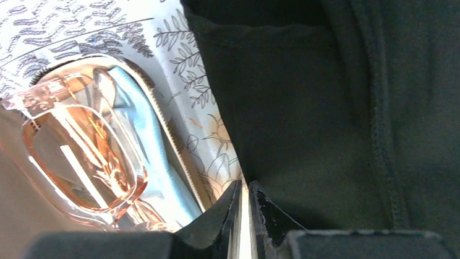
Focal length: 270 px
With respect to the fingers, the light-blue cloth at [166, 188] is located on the left.
